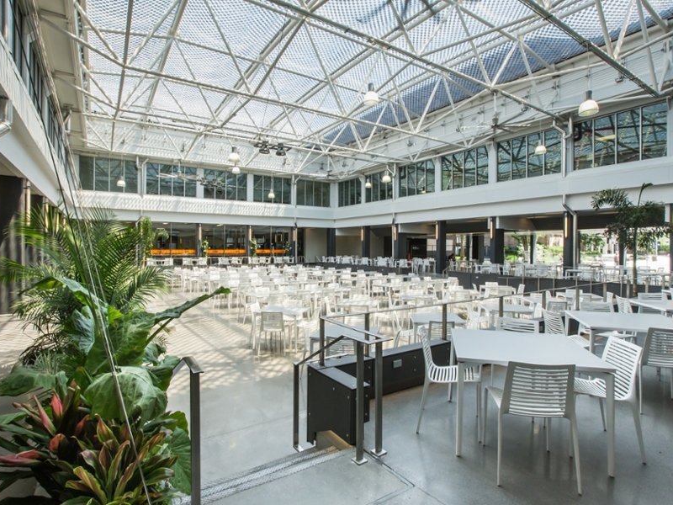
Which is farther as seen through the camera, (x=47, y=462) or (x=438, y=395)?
(x=438, y=395)

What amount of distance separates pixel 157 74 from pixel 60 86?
170 inches

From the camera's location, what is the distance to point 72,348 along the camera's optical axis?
3.84m

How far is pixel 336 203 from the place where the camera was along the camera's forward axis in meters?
27.9

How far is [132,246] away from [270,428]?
2.36m

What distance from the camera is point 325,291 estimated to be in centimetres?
859

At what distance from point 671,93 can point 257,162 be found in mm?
19455

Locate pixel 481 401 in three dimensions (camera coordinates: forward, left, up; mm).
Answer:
(3489, -1298, -1327)

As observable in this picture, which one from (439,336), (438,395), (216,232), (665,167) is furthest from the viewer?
(216,232)

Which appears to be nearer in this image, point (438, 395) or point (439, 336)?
point (438, 395)

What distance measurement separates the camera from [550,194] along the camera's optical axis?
48.3ft

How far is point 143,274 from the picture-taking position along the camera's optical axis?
421 centimetres

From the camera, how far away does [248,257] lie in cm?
2457

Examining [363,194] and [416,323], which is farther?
[363,194]

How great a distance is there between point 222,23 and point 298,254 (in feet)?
62.9

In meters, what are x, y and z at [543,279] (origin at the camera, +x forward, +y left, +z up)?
(12.20, -6.46, -0.83)

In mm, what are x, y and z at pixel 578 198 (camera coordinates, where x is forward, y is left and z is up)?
(14105, -8757, 1964)

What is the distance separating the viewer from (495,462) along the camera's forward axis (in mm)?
2717

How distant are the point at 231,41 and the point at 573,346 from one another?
1209 centimetres

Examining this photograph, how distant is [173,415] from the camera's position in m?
2.66

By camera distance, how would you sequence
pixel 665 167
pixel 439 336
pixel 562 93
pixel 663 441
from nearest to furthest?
pixel 663 441 → pixel 439 336 → pixel 665 167 → pixel 562 93

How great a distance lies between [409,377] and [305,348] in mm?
2032

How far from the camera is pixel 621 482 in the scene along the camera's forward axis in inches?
97.6
